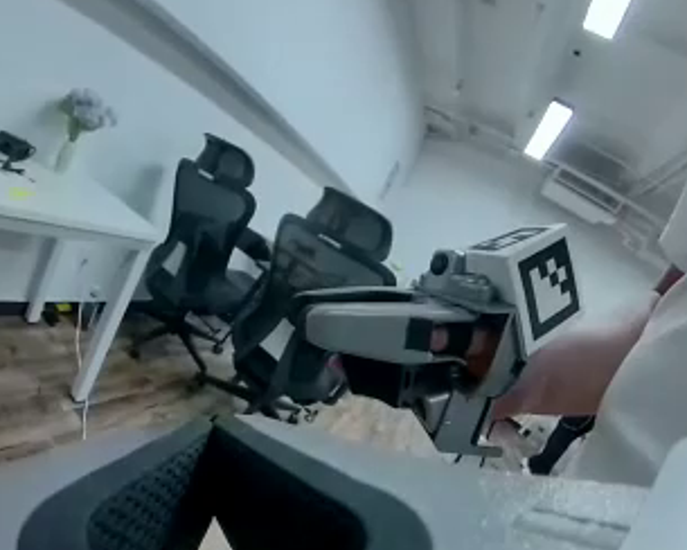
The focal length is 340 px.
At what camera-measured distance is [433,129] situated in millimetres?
5319

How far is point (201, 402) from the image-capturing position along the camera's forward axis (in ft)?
5.083

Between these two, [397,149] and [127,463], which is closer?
[127,463]

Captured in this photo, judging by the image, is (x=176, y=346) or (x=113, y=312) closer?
(x=113, y=312)

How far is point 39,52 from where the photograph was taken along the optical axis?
69.8 centimetres

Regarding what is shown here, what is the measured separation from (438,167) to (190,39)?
462.1 centimetres

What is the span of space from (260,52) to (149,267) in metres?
1.304

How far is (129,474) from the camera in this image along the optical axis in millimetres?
66

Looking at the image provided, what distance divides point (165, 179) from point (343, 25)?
65.76 inches

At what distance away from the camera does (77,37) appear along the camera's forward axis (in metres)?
0.792

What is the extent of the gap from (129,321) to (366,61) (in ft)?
8.851

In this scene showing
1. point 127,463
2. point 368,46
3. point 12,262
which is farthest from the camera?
point 368,46

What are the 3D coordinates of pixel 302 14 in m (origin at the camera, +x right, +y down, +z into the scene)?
(-0.131, -1.494, 1.671)

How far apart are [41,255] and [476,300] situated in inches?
63.19

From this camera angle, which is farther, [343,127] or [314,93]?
[343,127]

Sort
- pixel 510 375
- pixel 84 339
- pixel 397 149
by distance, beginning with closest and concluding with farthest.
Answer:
pixel 510 375 → pixel 84 339 → pixel 397 149

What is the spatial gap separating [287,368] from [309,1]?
6.519ft

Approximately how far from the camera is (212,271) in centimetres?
153.0

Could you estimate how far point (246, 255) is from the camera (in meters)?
2.231

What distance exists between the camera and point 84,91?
813mm

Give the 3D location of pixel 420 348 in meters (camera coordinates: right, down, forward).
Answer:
(0.049, 0.046, 0.224)

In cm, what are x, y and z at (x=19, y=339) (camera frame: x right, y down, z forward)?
(-133.1, 32.5, 100.4)

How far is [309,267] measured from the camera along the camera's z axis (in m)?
1.305
